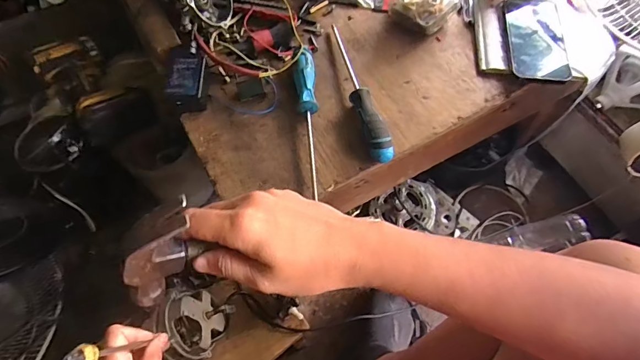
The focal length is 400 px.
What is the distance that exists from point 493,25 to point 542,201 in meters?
0.460

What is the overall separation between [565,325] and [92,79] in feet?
2.566

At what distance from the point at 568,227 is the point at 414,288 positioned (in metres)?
0.564

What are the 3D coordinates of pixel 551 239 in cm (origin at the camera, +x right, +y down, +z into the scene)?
(41.7, 10.7, 71.5)

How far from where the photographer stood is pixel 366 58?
60.1cm

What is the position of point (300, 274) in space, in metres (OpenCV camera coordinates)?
(-0.013, 0.063, 0.262)

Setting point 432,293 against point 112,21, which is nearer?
point 432,293

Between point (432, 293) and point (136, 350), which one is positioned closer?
point (432, 293)

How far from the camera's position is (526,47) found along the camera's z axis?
21.94 inches

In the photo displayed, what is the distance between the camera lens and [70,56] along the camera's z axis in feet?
2.351

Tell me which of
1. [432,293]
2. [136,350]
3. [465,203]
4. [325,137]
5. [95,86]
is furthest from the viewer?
[465,203]

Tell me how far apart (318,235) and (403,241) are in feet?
0.190

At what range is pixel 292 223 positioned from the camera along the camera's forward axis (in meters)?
0.268

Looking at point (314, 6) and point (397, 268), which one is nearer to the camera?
point (397, 268)

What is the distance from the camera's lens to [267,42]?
58.3cm

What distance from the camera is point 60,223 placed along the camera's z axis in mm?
762

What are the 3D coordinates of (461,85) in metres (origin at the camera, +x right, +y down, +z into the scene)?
(0.202, -0.136, 0.567)

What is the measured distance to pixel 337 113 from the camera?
55.0 cm

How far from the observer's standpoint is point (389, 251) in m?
0.263

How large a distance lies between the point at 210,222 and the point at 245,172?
252mm

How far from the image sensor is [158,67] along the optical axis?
0.591 metres

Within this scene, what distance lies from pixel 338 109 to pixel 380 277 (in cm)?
33.4

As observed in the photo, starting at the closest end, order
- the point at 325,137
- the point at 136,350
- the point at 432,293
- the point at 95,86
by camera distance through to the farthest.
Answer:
1. the point at 432,293
2. the point at 136,350
3. the point at 325,137
4. the point at 95,86
